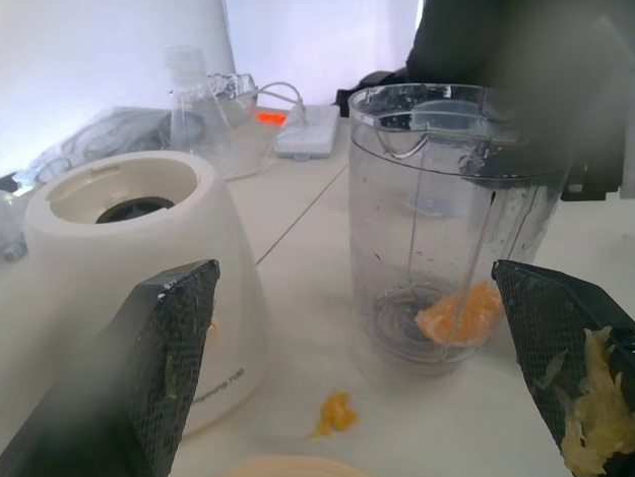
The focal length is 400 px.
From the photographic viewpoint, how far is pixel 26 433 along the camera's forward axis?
0.052 m

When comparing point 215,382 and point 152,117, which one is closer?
point 215,382

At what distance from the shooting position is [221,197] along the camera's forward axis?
0.241 metres

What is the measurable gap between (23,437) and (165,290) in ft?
0.093

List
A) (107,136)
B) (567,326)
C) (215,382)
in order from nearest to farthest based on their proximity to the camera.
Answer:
(567,326)
(215,382)
(107,136)

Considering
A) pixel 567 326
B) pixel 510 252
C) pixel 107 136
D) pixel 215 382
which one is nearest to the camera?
pixel 567 326

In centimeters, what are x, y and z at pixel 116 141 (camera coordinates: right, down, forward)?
(-29.1, -14.0, 57.7)

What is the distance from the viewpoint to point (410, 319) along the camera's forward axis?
252 millimetres

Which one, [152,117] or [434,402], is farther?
[152,117]

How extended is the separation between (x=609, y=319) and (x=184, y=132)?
0.577 meters

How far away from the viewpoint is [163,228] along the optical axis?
0.671 feet

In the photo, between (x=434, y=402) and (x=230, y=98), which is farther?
(x=230, y=98)

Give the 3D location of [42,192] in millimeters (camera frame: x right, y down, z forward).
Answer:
(-161, -27, 233)

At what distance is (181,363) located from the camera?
2.92 inches

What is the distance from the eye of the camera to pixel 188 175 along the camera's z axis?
0.247m

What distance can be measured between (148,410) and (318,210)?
427 mm

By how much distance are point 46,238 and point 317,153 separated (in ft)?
1.461

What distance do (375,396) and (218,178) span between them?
0.180m

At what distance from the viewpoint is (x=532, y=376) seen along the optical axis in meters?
0.083

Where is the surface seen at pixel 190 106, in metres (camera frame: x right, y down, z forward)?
(-0.176, -0.183, 0.553)

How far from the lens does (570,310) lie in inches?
2.77

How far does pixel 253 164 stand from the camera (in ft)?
1.951

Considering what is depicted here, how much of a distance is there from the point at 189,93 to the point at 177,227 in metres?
0.399
